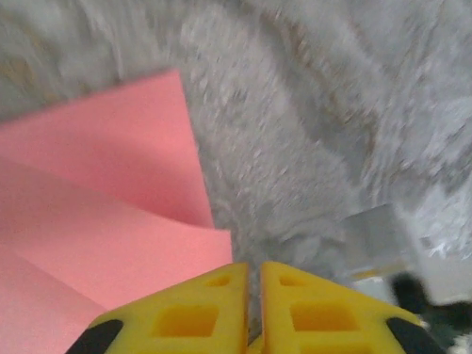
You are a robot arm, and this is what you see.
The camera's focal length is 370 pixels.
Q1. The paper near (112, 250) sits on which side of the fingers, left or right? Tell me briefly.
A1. Relative to the gripper, the paper near (112, 250) is on the left.

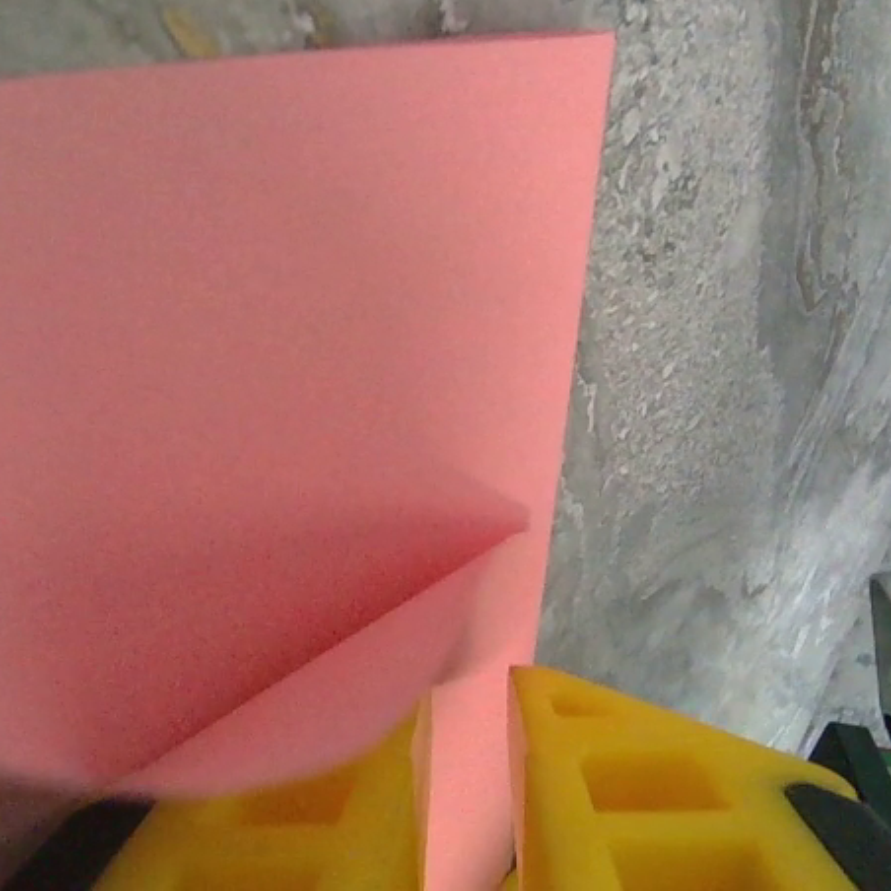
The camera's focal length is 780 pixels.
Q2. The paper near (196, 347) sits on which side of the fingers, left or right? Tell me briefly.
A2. Relative to the gripper, the paper near (196, 347) is on the left.

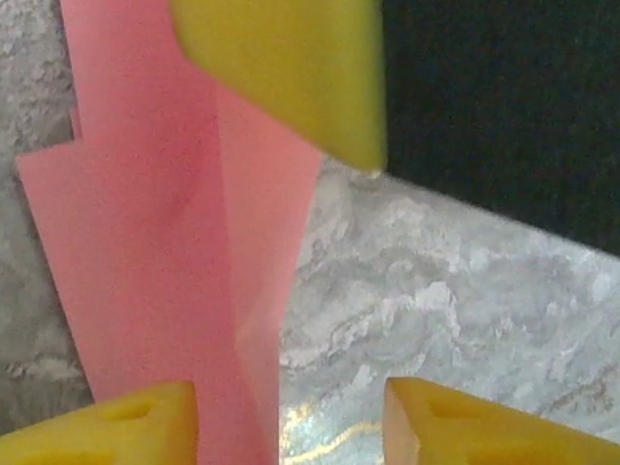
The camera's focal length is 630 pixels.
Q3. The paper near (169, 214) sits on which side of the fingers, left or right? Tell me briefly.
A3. Relative to the gripper, the paper near (169, 214) is on the left.

